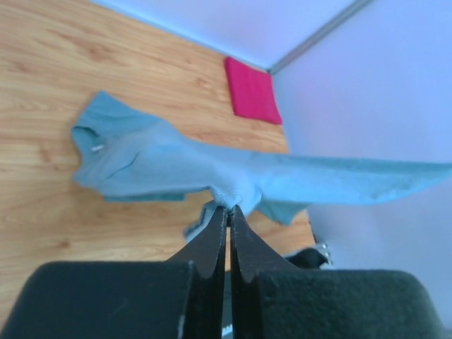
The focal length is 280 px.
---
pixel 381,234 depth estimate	85 cm
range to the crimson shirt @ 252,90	98 cm
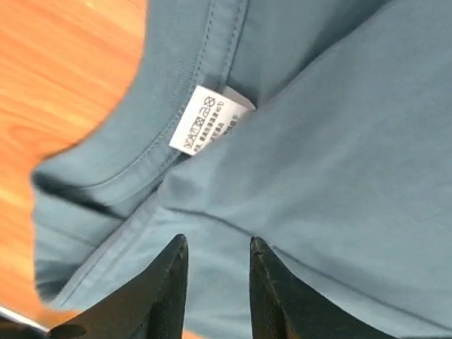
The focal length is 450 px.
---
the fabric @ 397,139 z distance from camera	14 cm
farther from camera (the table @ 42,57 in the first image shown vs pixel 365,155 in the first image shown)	Pixel 365,155 in the first image shown
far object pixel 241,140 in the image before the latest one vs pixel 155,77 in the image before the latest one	Pixel 241,140 in the image before the latest one
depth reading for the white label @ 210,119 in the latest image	15 cm
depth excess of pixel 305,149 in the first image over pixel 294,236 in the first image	16 cm
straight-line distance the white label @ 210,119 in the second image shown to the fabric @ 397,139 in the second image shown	6 cm
